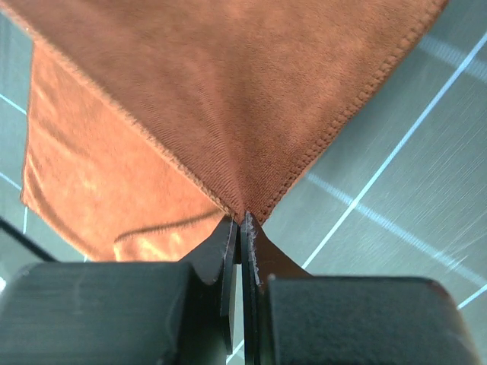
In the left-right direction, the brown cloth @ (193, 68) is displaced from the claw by 3.1 centimetres to the left.
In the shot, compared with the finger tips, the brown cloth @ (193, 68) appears higher.
